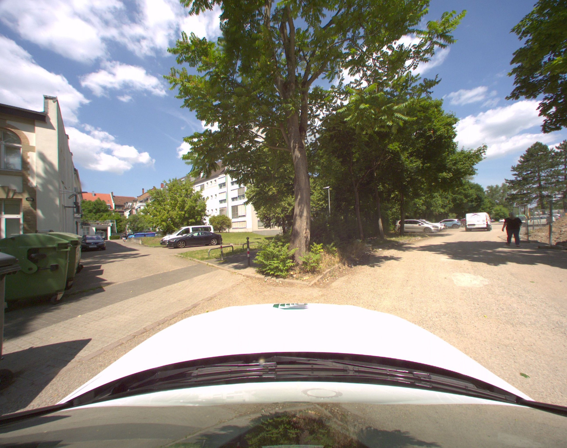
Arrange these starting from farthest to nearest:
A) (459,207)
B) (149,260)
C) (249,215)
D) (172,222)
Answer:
(459,207), (249,215), (172,222), (149,260)

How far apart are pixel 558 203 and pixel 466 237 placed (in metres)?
7.90

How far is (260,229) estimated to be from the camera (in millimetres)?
38714

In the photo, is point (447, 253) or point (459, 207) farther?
point (459, 207)

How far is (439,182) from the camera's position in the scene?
1623 centimetres

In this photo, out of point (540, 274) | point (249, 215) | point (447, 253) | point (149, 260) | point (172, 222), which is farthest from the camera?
point (249, 215)

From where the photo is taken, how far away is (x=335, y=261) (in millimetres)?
6741

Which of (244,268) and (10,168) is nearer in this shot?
(244,268)

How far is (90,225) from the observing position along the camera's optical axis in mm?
62041

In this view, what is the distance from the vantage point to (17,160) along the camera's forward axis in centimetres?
1114

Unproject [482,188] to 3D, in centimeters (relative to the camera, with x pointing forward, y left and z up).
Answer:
(5956, -5464, 936)

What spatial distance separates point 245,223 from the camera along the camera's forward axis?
3881 centimetres

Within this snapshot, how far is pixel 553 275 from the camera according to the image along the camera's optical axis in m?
5.10

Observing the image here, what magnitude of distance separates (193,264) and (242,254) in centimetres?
286

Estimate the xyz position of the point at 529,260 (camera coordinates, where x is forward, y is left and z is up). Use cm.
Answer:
(675, -770, -118)

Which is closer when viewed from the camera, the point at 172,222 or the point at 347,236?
the point at 347,236

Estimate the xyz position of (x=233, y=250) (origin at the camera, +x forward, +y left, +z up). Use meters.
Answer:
(12.27, 3.09, -1.58)

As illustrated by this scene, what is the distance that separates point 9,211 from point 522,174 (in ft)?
246

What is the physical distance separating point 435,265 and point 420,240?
885cm

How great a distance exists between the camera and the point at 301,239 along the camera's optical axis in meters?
6.10

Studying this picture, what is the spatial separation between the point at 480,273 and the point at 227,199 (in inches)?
1612

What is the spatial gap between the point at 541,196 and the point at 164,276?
68.4 m

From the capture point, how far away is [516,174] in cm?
4837
